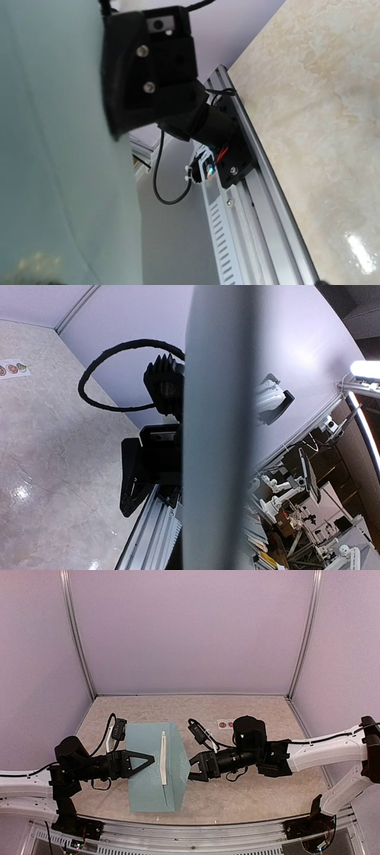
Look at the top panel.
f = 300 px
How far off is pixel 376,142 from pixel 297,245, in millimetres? 137 mm
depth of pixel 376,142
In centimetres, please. 27.8 cm
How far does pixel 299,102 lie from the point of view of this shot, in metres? 0.403 m
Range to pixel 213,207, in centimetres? 46.6 cm
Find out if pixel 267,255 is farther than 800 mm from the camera No
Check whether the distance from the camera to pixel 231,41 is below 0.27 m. No
